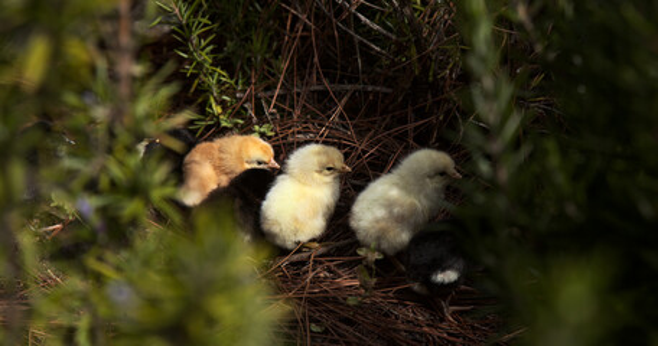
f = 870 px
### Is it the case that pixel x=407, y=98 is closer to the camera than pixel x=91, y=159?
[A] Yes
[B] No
[B] No

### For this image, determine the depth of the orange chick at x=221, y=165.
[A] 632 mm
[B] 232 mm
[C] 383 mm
[A] 632 mm

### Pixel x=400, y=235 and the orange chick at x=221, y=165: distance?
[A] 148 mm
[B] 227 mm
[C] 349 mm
[A] 148 mm

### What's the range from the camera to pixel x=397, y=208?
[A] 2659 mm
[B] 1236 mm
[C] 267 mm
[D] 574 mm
[D] 574 mm

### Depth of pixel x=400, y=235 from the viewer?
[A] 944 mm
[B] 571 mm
[B] 571 mm

